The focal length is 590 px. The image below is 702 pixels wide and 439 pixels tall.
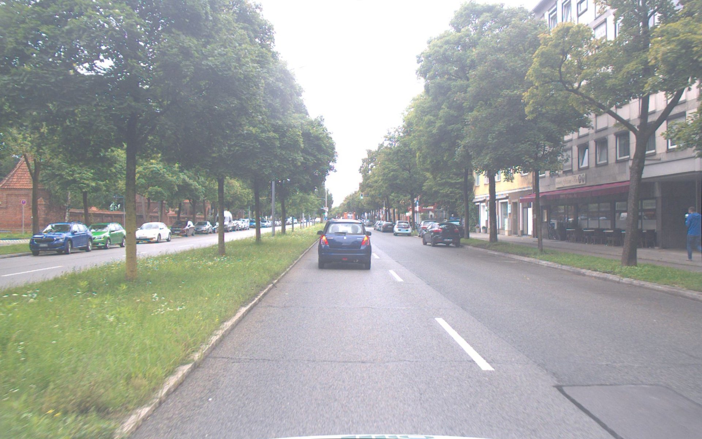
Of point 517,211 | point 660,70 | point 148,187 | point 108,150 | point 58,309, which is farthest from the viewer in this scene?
point 148,187

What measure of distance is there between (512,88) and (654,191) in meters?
9.21

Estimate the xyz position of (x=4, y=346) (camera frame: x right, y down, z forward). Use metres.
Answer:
(-3.25, 1.15, 5.45)

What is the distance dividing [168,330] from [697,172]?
74.3 feet

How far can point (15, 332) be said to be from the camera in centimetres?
609

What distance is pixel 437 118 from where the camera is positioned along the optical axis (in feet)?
112

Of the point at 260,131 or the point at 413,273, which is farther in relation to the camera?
the point at 260,131

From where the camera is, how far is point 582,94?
18.5m

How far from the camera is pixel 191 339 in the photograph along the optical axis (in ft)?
20.7

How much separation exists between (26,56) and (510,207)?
1704 inches

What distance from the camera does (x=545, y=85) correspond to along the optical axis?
20.4m

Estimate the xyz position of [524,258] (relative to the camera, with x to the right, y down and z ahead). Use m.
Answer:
(6.85, 1.65, 24.07)

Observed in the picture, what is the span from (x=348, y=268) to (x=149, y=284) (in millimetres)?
7994

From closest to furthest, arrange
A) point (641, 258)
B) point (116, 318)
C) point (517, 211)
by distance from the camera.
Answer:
point (116, 318)
point (641, 258)
point (517, 211)

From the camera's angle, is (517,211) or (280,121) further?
(517,211)

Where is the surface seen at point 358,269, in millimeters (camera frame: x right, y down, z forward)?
(50, 1549, 17996)

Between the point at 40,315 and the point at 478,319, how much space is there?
20.0 feet

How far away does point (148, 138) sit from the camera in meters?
11.9

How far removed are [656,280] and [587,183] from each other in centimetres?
2062

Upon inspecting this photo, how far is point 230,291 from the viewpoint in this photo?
10.1m

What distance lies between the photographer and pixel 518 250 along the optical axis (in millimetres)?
26619

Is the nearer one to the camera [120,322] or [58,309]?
[120,322]

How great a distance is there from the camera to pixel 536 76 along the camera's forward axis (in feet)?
60.9
